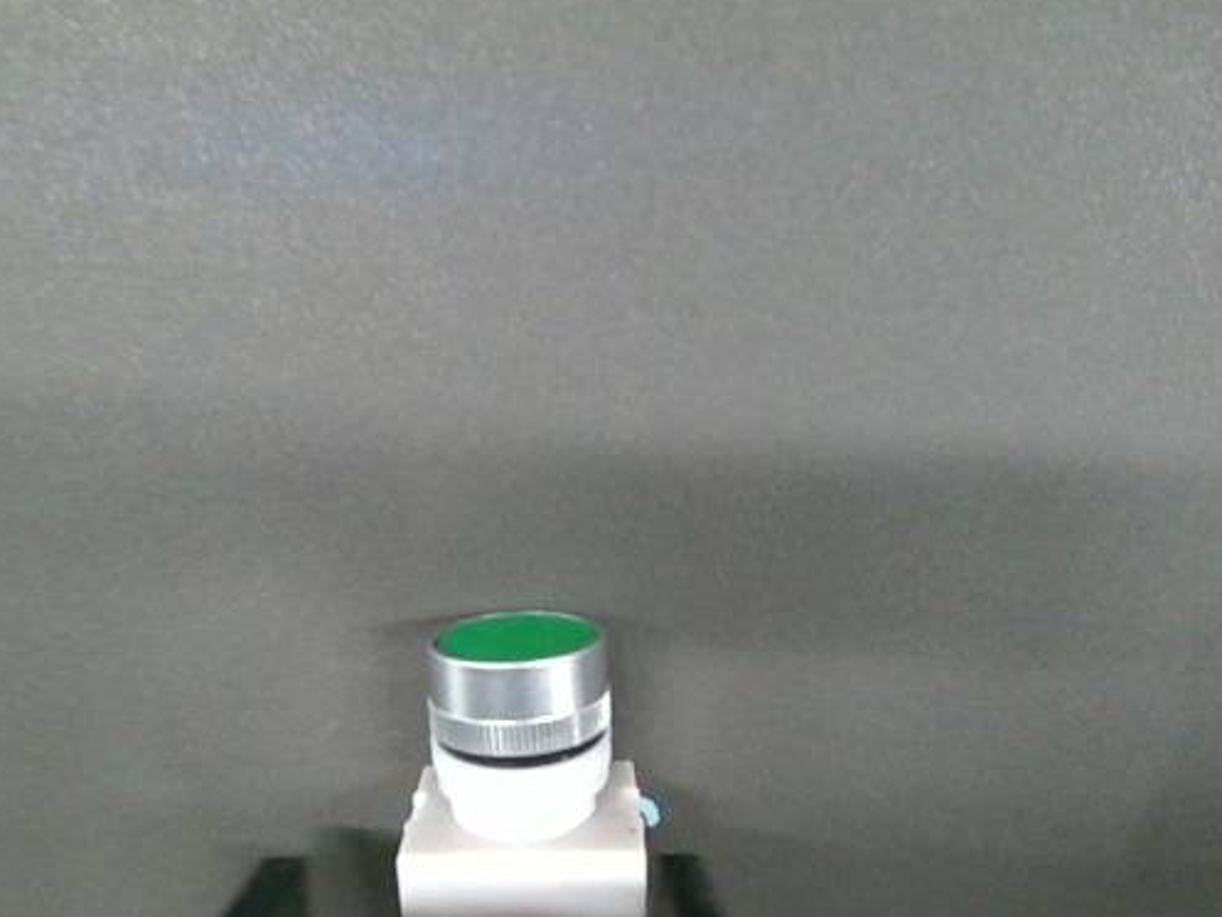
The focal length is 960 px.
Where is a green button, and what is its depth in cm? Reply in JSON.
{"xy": [522, 635], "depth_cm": 14.7}
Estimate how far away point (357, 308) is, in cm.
14.5
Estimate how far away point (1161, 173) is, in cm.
13.9
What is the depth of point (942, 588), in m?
0.157
